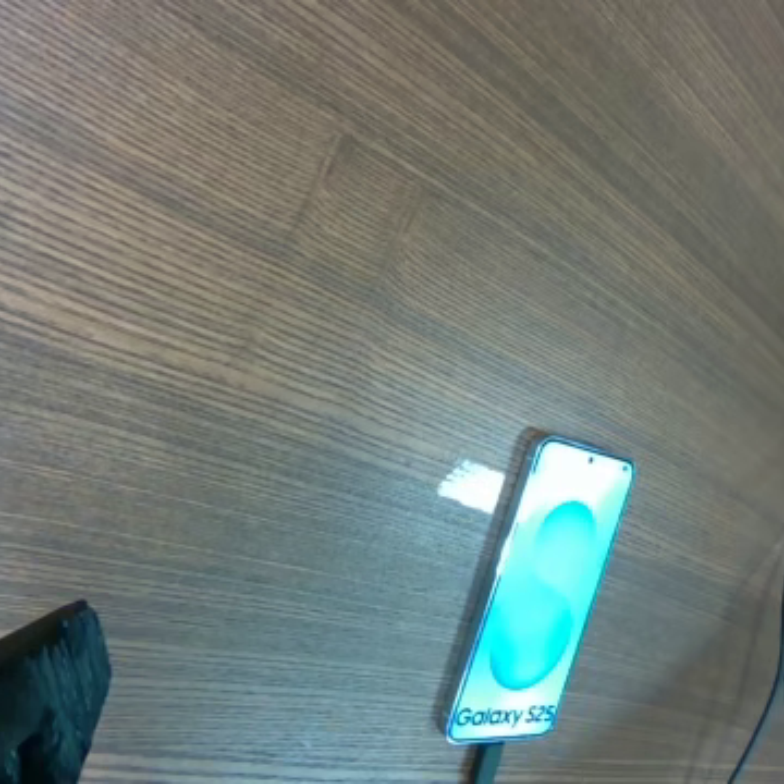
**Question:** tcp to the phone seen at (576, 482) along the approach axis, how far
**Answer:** 8.2 inches or so.

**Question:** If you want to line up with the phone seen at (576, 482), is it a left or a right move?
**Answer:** right

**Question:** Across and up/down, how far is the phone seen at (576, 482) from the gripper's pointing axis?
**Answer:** It's 2.2 inches to the right and 4.4 inches down.

